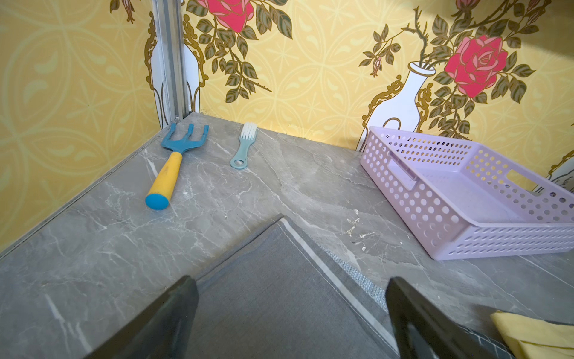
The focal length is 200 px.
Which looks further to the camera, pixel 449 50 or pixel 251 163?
pixel 449 50

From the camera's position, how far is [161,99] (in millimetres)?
455

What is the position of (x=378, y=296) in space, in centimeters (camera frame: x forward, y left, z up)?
(20.7, -9.3, -11.8)

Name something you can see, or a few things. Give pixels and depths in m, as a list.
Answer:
- lilac basket [466, 236]: 0.247 m

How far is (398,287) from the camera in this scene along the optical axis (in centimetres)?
8.4

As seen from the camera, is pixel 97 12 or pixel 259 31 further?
pixel 259 31

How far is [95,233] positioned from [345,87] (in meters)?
0.498

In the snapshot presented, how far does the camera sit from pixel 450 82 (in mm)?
458

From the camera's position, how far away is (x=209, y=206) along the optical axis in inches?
10.95

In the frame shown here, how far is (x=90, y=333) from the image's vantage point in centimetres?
15.7

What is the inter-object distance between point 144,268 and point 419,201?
36.0cm

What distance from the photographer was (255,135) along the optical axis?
1.481 ft

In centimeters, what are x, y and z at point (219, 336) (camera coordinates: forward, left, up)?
(16.4, 5.7, -12.5)

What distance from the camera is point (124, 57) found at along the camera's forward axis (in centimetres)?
33.4

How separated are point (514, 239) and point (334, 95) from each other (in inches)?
15.42

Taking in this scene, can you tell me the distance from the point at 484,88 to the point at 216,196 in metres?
0.621

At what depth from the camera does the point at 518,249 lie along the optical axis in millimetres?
310
